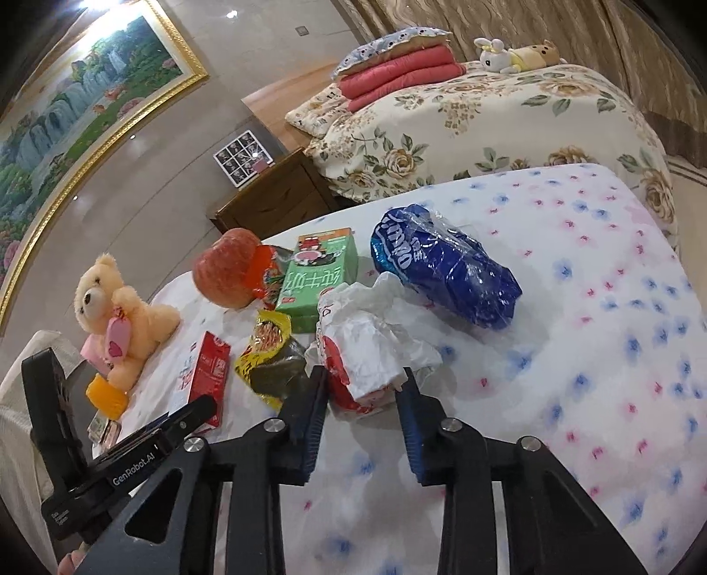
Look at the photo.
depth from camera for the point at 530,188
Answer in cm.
19.0cm
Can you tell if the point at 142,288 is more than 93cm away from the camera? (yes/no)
yes
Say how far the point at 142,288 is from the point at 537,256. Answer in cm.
166.3cm
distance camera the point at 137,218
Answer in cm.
103.2cm
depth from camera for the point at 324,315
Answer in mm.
121mm
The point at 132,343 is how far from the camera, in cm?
32.8cm
